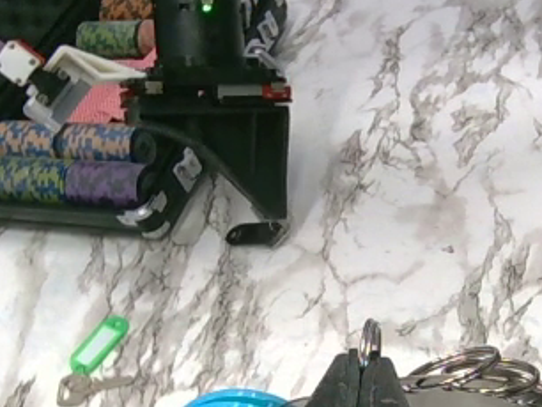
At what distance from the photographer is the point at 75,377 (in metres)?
0.49

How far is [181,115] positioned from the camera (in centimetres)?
46.5

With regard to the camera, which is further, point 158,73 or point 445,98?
point 445,98

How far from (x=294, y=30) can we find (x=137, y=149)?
220mm

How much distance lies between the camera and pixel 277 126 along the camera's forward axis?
0.49 m

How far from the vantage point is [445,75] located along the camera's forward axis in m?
0.59

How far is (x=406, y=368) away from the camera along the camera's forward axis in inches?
16.20

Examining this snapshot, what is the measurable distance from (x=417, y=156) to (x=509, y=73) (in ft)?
0.39

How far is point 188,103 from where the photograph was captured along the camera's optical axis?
45.9cm

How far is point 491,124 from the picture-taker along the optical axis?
536 millimetres

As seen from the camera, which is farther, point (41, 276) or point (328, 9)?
point (328, 9)

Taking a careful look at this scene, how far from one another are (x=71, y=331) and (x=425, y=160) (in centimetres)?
29.0

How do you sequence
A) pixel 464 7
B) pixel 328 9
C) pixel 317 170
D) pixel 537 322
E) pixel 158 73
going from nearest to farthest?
pixel 537 322, pixel 158 73, pixel 317 170, pixel 464 7, pixel 328 9

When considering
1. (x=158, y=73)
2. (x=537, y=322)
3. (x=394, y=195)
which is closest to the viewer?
(x=537, y=322)

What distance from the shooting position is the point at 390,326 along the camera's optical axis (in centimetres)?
43.7

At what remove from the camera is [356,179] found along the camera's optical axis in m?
0.54

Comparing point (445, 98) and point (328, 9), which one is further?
point (328, 9)

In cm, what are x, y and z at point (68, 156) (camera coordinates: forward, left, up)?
(60.7, 16.1, 3.6)

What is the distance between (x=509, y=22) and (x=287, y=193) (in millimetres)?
263

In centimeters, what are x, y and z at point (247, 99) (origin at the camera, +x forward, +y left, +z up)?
(46.4, 1.3, 6.5)

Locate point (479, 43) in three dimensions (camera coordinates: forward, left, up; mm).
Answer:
(610, -183, 142)

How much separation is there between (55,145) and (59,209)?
0.07 m

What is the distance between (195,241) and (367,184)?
0.14m
